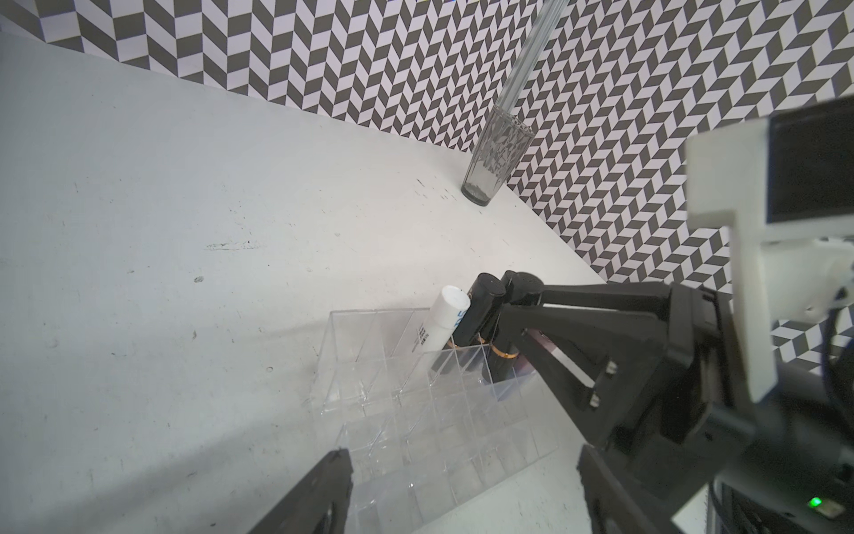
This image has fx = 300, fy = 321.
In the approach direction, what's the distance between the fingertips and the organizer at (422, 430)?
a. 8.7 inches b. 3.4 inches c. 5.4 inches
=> b
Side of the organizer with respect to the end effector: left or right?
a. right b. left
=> b
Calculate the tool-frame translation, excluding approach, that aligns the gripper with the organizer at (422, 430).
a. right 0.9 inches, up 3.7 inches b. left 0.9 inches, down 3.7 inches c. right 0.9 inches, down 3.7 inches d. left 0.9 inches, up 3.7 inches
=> b
